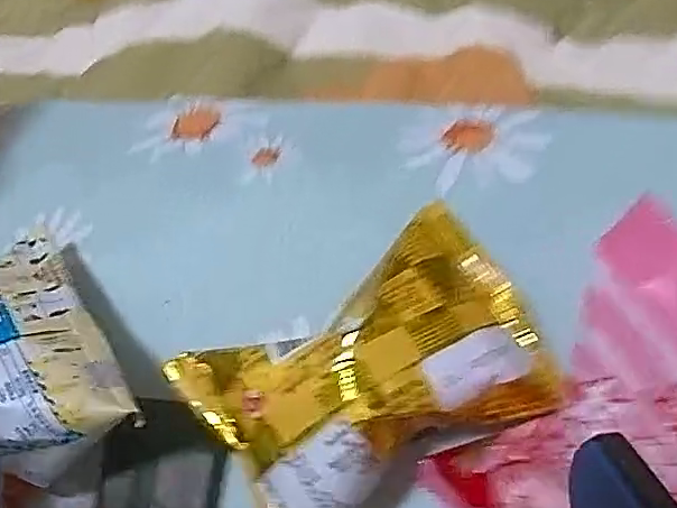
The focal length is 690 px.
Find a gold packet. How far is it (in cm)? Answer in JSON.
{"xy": [378, 367], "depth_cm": 19.1}
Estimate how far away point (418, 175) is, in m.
0.271
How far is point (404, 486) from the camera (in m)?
0.217
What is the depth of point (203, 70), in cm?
55.0
